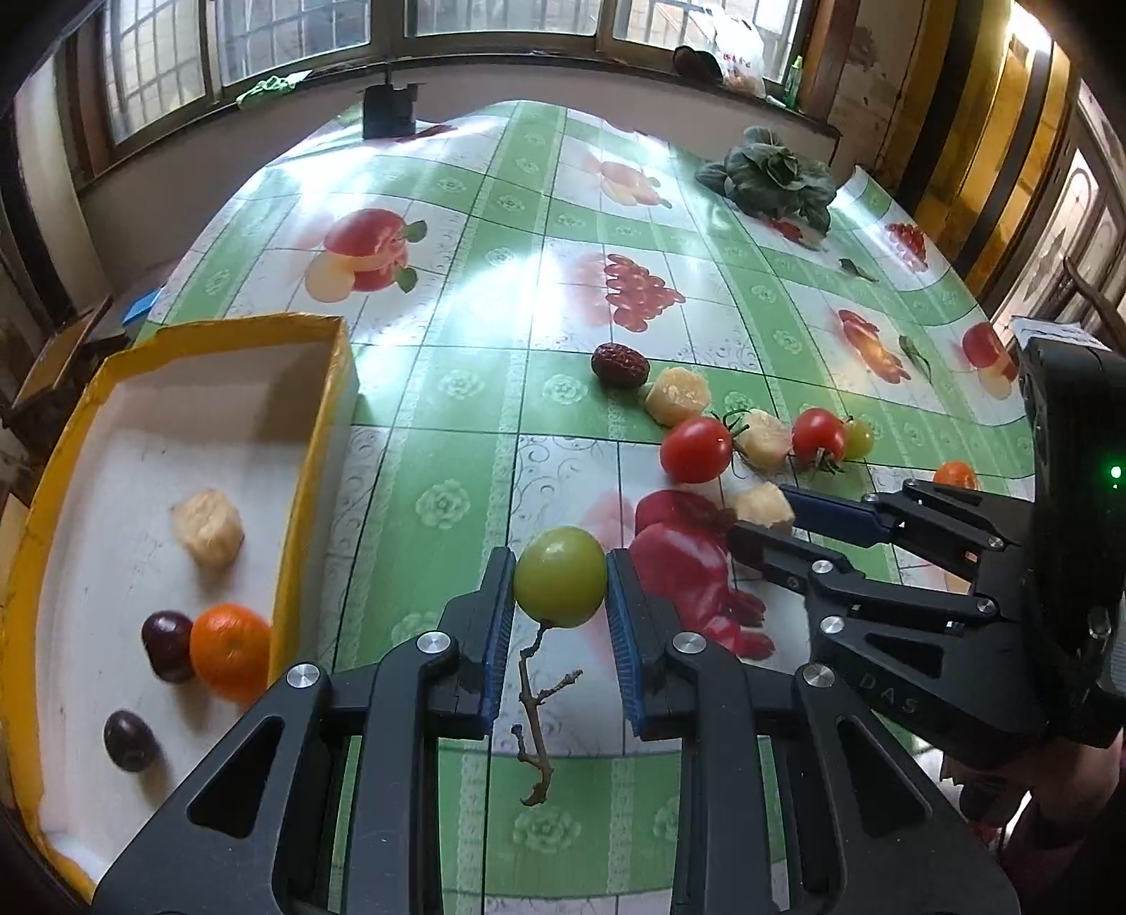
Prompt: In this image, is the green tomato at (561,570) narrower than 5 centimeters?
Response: yes

